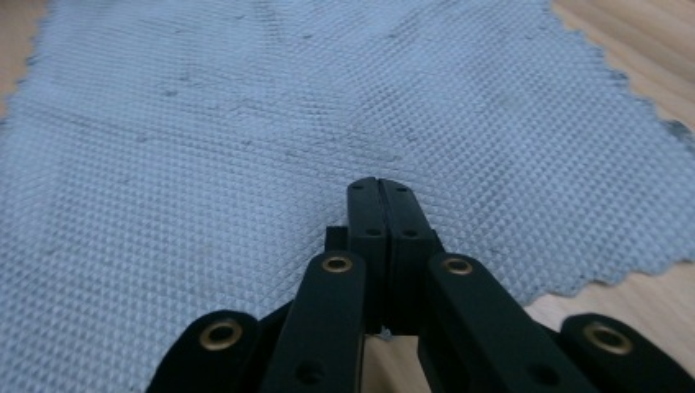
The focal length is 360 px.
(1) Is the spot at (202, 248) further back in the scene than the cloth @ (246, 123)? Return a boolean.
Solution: False
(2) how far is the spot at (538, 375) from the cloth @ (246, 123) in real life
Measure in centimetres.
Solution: Roughly 15.6 cm.
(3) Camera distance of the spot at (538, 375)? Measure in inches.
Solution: The depth is 2.0 in.
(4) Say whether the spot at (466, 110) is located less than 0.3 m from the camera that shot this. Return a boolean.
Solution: True
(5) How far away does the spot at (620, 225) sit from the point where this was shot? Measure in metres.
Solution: Looks like 0.128 m.
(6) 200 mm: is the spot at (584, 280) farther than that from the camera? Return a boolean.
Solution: False
